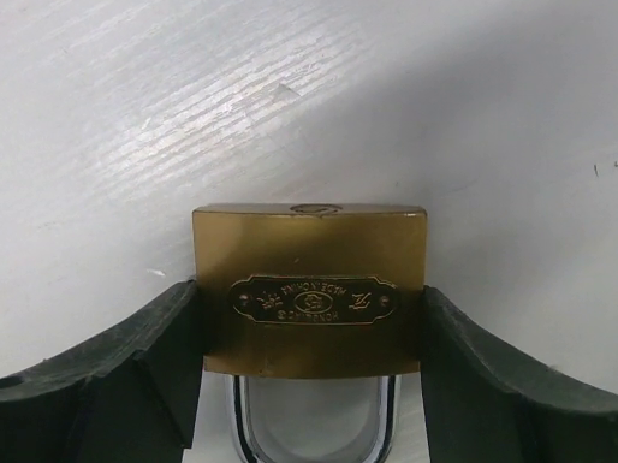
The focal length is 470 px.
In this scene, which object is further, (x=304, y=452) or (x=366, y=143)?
(x=304, y=452)

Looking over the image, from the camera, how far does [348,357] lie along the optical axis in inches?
5.14

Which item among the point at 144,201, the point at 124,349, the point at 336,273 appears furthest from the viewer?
the point at 144,201

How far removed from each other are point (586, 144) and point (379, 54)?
6.8 centimetres

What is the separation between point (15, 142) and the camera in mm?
145

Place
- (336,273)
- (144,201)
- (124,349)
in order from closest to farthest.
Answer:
(124,349)
(336,273)
(144,201)

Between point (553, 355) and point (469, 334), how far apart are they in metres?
0.07

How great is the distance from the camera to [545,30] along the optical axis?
0.13 m

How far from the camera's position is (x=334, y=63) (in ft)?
0.45

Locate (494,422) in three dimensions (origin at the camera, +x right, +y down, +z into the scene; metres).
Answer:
(0.030, 0.030, 0.073)

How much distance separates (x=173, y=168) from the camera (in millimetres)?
145

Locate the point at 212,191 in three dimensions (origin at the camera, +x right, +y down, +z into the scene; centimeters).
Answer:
(-2.9, -1.2, 14.6)

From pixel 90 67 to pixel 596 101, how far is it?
0.15 metres

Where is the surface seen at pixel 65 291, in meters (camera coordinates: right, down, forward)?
(-0.079, 0.020, 0.155)

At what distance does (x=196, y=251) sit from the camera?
0.14 m

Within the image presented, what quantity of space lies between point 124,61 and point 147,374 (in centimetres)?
9.2

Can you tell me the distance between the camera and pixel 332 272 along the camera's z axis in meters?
0.13

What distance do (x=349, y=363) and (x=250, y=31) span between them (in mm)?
98

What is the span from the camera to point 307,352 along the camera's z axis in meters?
0.13

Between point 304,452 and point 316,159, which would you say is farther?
point 304,452

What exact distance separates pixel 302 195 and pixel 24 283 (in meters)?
0.10

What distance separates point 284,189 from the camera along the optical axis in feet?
0.47

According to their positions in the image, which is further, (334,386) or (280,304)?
(334,386)
